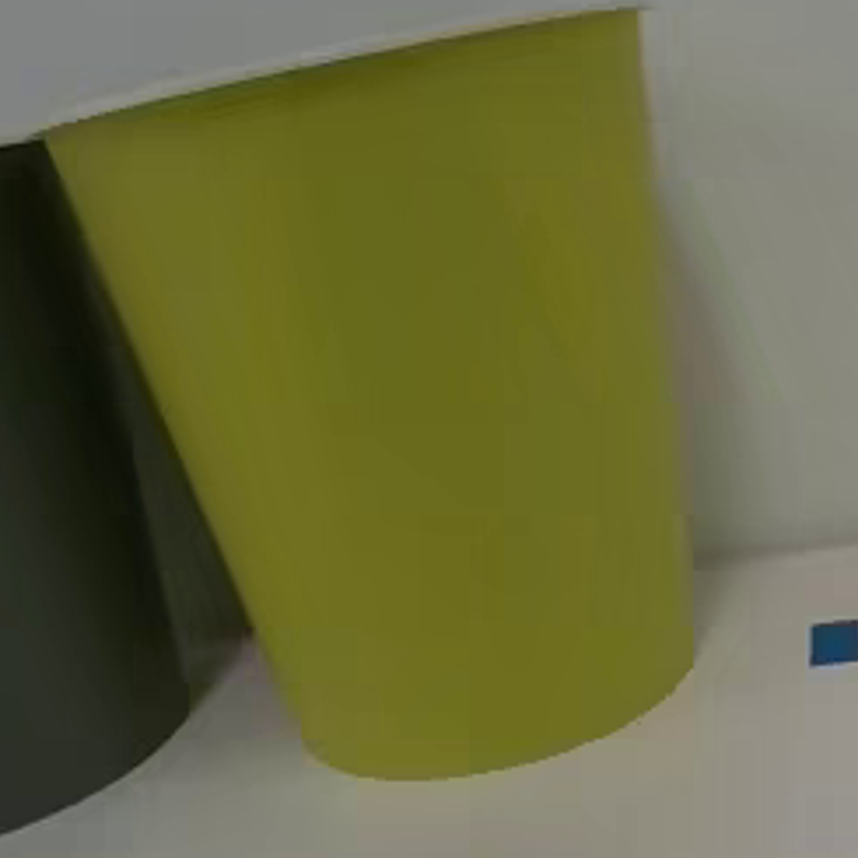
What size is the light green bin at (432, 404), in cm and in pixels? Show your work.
Physical size ~ 22.5 cm
Opposite edges: (339, 65), (484, 772)
Size in pixels = sqrt((484 - 339)**2 + (772 - 65)**2) = 722 px
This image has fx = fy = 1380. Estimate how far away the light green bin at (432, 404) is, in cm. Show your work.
Distance from the camera = focal length * physical size / size in pixels = 1380 * 22.5 / 722 = 43.0 cm
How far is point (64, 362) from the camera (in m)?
0.484
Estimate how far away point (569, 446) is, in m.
0.438
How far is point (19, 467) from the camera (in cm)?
46.9
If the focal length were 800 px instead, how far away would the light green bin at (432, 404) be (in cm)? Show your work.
Distance from the camera = focal length * physical size / size in pixels = 800 * 22.5 / 722 = 24.9 cm
